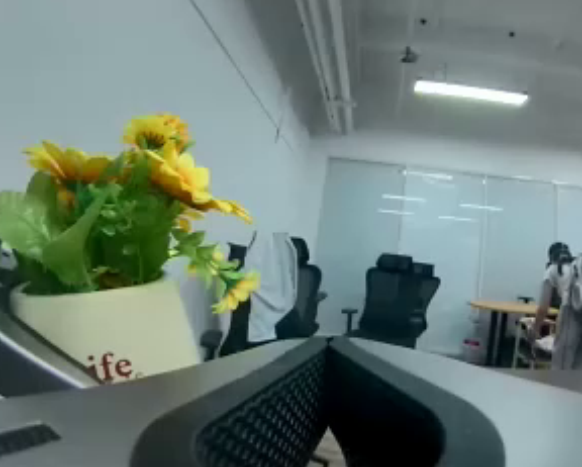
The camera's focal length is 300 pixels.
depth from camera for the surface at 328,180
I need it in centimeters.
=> 426.1 centimeters
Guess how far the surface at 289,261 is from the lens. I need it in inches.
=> 70.7 inches
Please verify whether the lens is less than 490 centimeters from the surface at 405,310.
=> Yes
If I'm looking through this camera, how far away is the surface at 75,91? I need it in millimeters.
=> 864 millimeters
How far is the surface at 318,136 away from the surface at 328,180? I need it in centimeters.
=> 70.7 centimeters
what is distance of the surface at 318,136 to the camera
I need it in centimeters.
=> 433.6 centimeters
